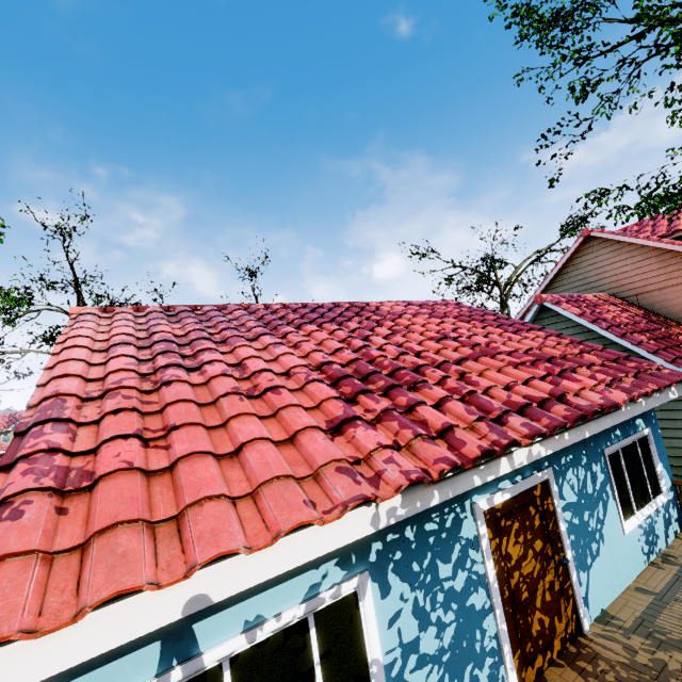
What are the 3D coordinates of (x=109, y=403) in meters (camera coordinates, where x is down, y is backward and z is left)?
(0.66, -3.60, 2.45)

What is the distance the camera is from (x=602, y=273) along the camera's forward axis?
1458 cm

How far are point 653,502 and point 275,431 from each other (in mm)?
7525

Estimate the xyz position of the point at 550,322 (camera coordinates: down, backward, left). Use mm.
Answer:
(-644, -11773, -7230)

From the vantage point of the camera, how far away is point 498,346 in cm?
712

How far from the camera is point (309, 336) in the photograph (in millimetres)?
6602

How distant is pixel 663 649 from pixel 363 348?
5.55 m

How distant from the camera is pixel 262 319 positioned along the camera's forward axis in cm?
738

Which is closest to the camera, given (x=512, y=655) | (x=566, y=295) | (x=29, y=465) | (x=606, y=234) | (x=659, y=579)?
(x=29, y=465)

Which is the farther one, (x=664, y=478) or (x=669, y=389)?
(x=664, y=478)

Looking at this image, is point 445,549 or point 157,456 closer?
point 157,456

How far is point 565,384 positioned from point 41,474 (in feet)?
21.8

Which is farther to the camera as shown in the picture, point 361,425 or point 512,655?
point 512,655

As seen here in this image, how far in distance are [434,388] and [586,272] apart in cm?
1454

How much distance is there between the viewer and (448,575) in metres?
3.85

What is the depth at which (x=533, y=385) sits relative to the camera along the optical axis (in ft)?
18.0

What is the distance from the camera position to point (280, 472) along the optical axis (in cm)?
289

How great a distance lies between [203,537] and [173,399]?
1.90 meters

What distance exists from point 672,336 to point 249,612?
14296 millimetres

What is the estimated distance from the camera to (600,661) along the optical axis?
4.30 meters

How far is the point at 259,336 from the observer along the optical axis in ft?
20.1

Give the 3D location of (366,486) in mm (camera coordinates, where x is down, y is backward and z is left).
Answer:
(1229, -2881, -212)

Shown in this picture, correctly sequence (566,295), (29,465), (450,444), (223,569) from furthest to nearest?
(566,295) → (450,444) → (29,465) → (223,569)
